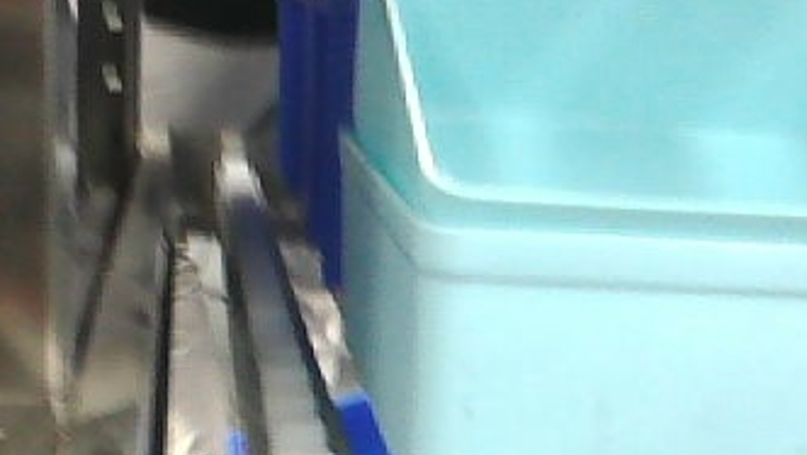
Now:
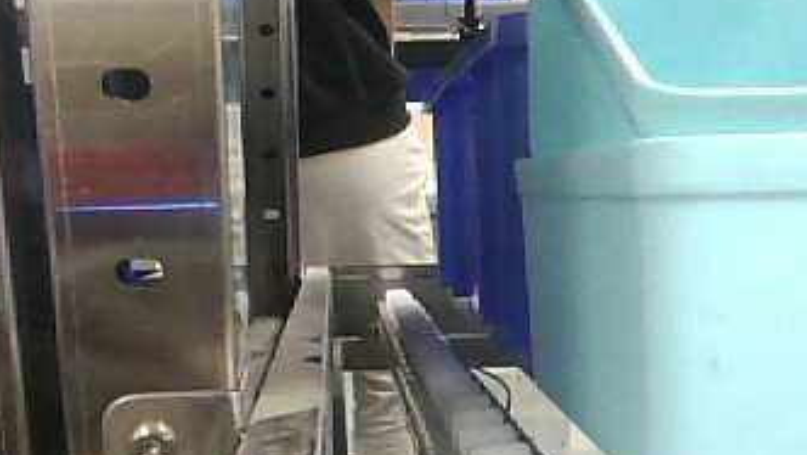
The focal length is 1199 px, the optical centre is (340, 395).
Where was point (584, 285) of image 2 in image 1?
[380, 294]
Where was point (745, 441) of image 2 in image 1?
out of view
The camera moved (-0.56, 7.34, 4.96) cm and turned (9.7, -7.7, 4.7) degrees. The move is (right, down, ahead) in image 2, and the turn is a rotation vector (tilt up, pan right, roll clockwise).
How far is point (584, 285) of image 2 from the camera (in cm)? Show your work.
In image 1: (380, 294)
Lens distortion: small
With the camera's turn undone = (380, 294) rotated by (-9.7, 7.7, -4.7) degrees = (543, 488)
Parallax in y = 488 − 285 = 203 px
Pixels from centre = 488 − 395 = 93 px
Depth = (focal length × move down − pixels from centre × move ahead) / parallax = (1199 × 7.34 − 93 × 4.96) / 203 = (8800.66 − 461.28) / 203 = 8339.38 / 203 = 41.1 cm
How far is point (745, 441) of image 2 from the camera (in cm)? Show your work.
In image 1: out of view, so can't triangulate
Depth ≈ 33.7 cm
